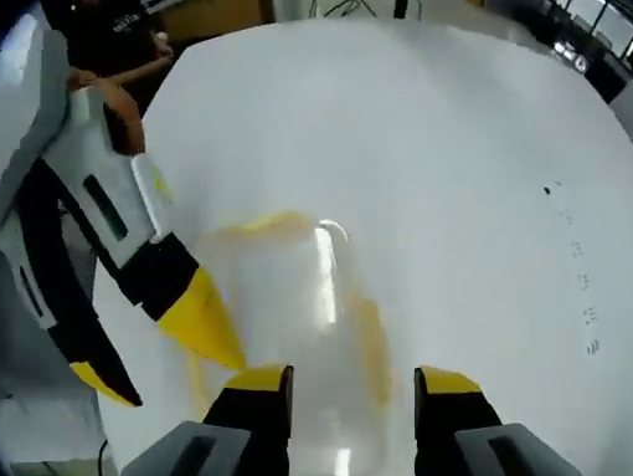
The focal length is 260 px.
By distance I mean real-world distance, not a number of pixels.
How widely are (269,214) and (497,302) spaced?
233mm

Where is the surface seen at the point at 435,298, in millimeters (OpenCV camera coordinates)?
(102, 52, 206)

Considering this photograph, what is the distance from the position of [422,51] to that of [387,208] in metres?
0.356

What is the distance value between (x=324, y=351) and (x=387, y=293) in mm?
71

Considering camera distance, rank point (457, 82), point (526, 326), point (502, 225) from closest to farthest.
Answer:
1. point (526, 326)
2. point (502, 225)
3. point (457, 82)

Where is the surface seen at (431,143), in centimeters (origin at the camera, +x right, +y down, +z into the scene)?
(13.0, -11.2, 27.0)

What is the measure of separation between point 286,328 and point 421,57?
46.1 cm

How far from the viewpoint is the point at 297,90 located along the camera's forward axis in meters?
0.322

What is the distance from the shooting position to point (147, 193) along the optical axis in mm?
76

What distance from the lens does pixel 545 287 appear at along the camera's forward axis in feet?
0.639

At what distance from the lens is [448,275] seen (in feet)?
0.696

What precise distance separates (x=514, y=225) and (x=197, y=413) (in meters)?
0.371

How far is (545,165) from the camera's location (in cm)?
25.2

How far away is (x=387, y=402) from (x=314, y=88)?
37.2cm

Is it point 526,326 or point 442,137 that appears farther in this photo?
point 442,137

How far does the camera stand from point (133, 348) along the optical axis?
0.210 m

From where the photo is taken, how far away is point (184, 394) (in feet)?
0.627

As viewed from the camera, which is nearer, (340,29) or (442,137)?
(442,137)

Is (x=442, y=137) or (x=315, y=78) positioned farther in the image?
(x=315, y=78)

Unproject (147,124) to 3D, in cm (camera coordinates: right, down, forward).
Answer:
(-28.4, -18.7, 33.8)

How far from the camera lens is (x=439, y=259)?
0.718 feet

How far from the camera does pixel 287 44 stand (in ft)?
1.276

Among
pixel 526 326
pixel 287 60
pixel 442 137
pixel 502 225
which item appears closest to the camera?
pixel 526 326
